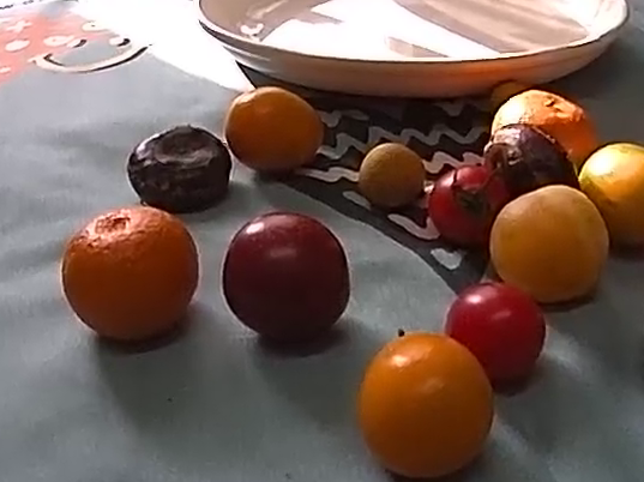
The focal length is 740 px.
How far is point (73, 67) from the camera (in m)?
0.418
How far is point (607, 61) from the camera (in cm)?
38.3
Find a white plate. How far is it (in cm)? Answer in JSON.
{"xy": [410, 14], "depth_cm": 43.4}
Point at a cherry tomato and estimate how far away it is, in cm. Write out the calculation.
Pixel: (497, 324)
Edge pixels: (466, 290), (534, 365)
Span in the image = sqrt((534 - 466)^2 + (365 - 290)^2) = 101 px
Actual span ≈ 3.0 cm
Depth = focal length * actual span / span in the image = 740 * 3.0 / 101 = 22.0 cm
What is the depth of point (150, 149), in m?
0.295
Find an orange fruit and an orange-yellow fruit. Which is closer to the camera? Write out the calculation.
Orange fruit: at (131, 264), depth ≈ 22.2 cm
Orange-yellow fruit: at (270, 128), depth ≈ 29.8 cm
Compare the depths: 22.2 < 29.8
Closer to the camera: orange fruit
